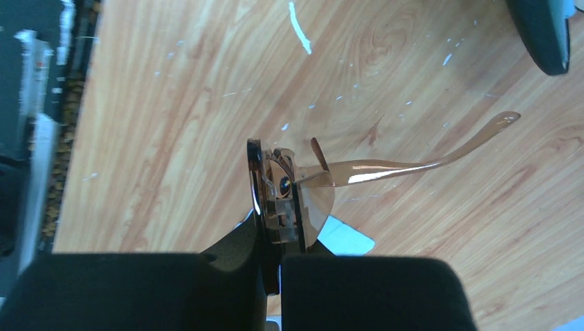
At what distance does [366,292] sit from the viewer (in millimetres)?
31

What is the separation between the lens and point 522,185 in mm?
284

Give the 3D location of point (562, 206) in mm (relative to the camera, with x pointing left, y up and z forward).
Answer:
(-283, -44, 305)

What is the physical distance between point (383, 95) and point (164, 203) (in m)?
0.21

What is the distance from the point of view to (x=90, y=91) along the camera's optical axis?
0.20 m

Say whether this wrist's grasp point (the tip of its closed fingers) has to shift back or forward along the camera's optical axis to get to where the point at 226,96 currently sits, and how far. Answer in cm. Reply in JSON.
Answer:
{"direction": "forward", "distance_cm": 6.5}

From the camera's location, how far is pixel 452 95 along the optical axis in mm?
224

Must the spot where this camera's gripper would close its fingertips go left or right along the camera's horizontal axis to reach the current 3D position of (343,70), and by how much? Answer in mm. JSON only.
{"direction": "right", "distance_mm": 44}

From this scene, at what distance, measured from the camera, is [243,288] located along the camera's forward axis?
0.05 meters

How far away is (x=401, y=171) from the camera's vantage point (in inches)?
10.41

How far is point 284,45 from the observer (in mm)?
196

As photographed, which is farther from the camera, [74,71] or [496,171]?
[496,171]

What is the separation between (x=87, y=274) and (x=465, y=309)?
41 millimetres

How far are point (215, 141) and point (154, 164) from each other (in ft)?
0.19

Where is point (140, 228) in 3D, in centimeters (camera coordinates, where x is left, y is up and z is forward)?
(14.5, -6.3, 28.7)

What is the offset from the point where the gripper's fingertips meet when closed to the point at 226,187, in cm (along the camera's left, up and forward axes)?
(5.0, -0.1, 11.4)

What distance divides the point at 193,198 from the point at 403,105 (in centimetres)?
19.5

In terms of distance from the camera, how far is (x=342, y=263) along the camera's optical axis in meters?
0.03

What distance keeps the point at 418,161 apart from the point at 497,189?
0.316ft

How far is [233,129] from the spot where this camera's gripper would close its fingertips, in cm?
10.0

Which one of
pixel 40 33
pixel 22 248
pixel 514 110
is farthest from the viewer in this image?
pixel 22 248

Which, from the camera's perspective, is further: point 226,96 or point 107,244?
point 107,244

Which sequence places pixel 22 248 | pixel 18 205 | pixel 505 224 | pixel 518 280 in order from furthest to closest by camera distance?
pixel 518 280, pixel 505 224, pixel 22 248, pixel 18 205

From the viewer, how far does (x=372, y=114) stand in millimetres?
229

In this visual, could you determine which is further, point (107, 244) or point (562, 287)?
point (562, 287)

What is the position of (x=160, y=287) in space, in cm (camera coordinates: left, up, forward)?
(1.4, -1.3, 3.1)

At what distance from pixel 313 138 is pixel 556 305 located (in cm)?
47.6
